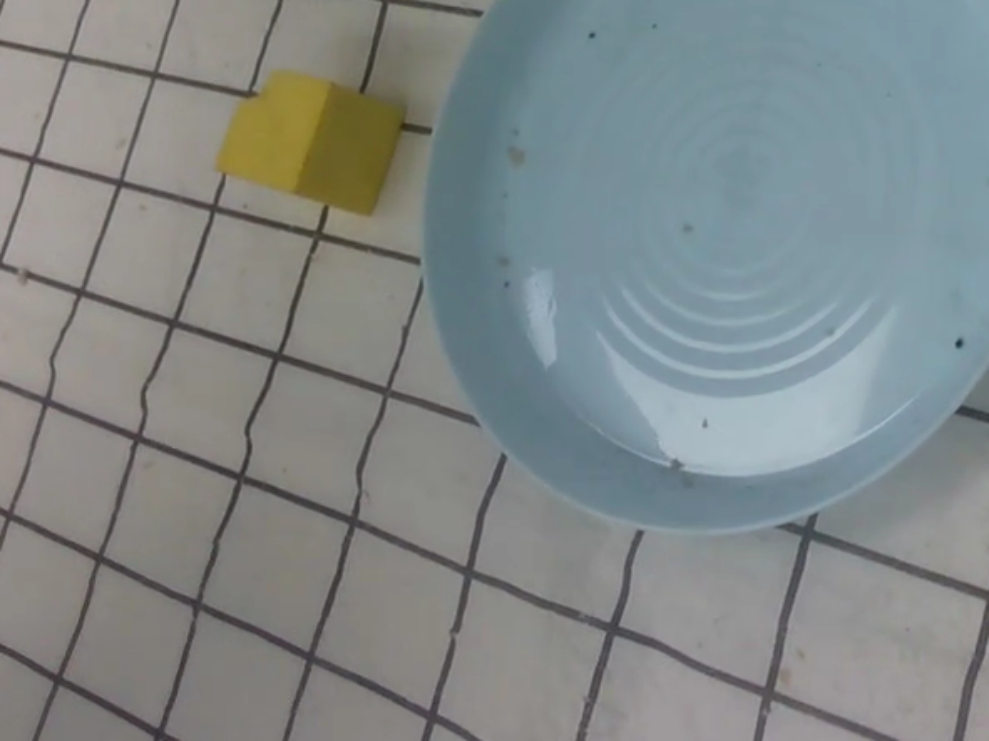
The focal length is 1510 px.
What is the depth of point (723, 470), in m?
0.397
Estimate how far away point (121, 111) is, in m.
0.562
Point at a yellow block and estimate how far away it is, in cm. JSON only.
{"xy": [313, 134], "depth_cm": 45.9}
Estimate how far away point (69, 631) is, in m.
0.506
